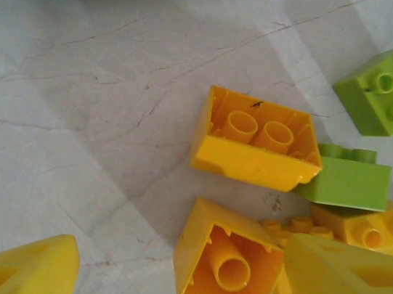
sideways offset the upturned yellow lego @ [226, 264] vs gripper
right by 0.7 in
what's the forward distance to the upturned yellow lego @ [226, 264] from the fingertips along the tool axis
0.3 in
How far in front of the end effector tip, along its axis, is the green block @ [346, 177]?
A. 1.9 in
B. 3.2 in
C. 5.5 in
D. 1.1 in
D. 1.1 in
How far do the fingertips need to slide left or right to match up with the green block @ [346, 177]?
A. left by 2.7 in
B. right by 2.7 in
B. right by 2.7 in
